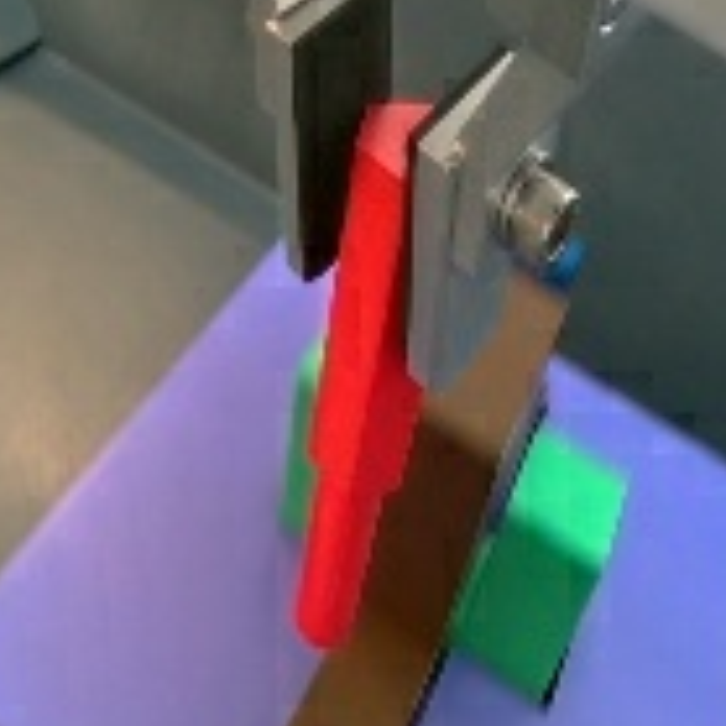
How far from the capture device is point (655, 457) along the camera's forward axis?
0.339 m

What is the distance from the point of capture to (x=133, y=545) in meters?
0.267

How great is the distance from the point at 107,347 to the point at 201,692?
0.186m

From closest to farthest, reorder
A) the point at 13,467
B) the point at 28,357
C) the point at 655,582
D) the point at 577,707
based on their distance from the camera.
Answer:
1. the point at 577,707
2. the point at 655,582
3. the point at 13,467
4. the point at 28,357

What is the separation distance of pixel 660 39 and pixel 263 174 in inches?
8.70

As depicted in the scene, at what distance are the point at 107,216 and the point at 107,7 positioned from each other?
116 millimetres

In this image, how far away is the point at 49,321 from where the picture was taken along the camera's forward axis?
15.53 inches

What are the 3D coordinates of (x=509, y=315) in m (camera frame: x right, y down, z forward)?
(0.043, -0.010, 0.242)

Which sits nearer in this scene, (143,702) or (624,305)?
(143,702)

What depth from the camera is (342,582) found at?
18.0 cm

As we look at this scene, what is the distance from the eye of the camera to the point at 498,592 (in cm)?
24.9

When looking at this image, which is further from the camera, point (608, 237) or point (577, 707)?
point (608, 237)

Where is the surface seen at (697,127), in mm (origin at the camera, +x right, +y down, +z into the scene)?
(153, -80, 384)

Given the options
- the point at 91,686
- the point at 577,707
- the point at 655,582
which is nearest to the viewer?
the point at 91,686

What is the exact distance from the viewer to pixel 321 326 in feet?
1.137

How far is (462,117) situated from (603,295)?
0.330 meters

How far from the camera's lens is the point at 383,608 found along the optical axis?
0.838ft

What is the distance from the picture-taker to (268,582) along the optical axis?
0.269 metres

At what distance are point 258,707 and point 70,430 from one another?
162 mm

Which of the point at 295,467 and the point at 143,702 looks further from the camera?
the point at 295,467

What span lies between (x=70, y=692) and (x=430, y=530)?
0.112 meters

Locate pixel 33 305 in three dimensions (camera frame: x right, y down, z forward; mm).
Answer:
(-162, -21, 398)

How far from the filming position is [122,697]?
236 mm
